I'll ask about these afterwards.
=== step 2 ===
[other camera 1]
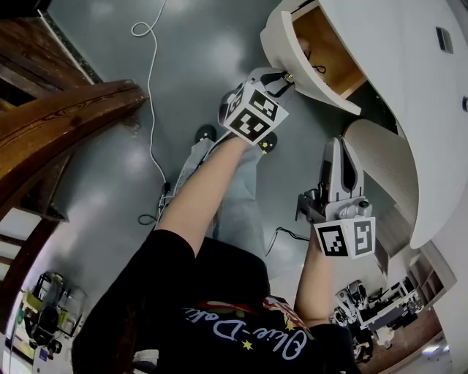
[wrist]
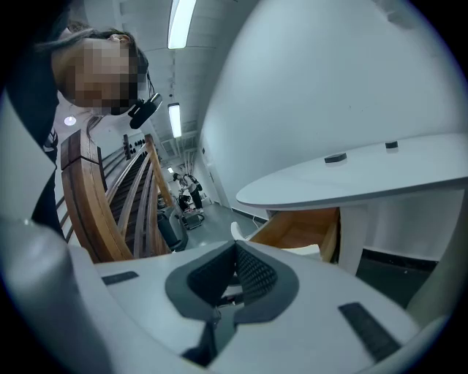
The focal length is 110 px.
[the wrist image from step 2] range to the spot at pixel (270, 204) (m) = 0.22
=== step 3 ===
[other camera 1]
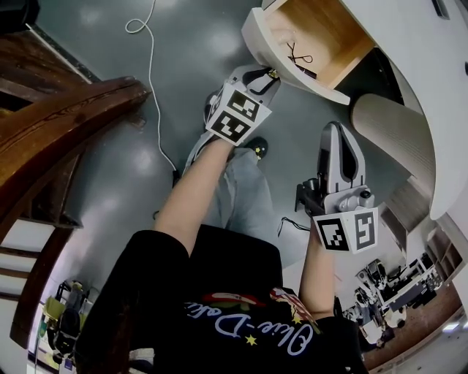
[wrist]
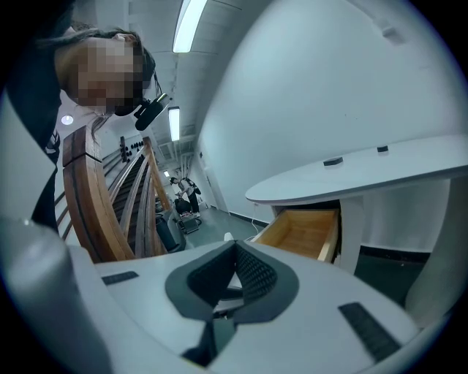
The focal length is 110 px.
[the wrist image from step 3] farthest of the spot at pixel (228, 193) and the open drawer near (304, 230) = spot at pixel (228, 193)
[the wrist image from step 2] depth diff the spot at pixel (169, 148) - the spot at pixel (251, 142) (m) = 2.20
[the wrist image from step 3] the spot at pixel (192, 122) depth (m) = 2.66
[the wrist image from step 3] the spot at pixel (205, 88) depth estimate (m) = 1.62
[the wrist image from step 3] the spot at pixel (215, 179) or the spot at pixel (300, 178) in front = spot at pixel (300, 178)
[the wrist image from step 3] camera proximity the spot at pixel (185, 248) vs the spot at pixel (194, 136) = spot at pixel (185, 248)
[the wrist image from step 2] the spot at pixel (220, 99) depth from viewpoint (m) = 1.38
